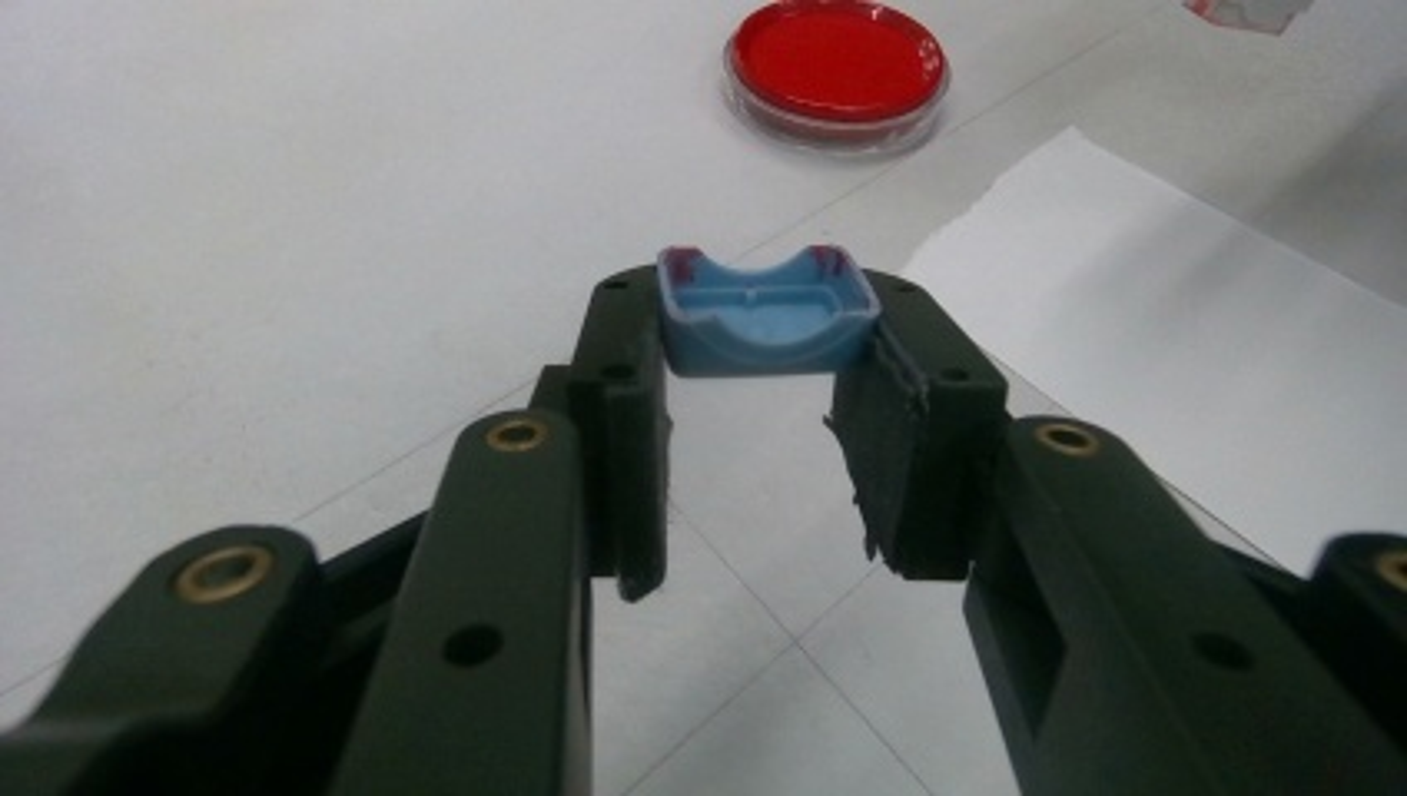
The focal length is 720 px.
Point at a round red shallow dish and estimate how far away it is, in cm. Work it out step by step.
Position in the image: (834, 58)
Edge pixels: (731, 63), (944, 63)
Span in the image = 944 - 731 = 213 px
Physical span ≈ 7.5 cm
Distance = focal length × physical span / span in the image = 720 × 7.5 / 213 = 25.4 cm
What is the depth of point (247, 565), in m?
0.063
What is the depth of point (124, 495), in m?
0.164
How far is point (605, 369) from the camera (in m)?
0.087
